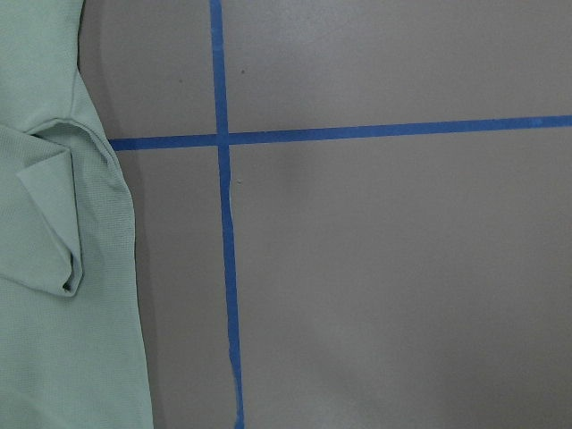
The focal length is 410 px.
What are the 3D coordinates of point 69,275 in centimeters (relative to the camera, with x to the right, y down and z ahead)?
(-18.8, 5.4, 35.7)

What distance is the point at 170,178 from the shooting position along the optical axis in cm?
36.1

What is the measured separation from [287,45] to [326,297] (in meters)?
0.225

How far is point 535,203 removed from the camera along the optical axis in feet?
1.238

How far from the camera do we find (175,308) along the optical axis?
365 millimetres

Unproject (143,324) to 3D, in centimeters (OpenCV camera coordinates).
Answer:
(-12.7, 9.8, 36.4)

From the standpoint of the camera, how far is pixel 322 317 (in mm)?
371

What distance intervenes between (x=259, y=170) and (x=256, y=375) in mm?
184

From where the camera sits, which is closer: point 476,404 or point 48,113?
point 48,113

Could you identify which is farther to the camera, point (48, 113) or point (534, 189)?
point (534, 189)

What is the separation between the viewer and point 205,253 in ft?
1.196

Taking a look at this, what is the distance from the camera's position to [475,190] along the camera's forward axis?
37.4 cm

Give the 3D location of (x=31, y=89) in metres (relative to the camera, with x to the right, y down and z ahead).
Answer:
(-0.215, -0.104, 0.347)

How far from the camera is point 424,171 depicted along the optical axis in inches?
14.61

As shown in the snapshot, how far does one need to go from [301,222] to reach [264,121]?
95 mm

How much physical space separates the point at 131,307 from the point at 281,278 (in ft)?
0.434

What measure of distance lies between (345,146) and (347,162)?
1.4 centimetres

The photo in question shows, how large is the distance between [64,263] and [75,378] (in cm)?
10.2

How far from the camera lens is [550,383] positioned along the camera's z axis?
0.384 meters

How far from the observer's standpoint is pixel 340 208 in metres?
0.369
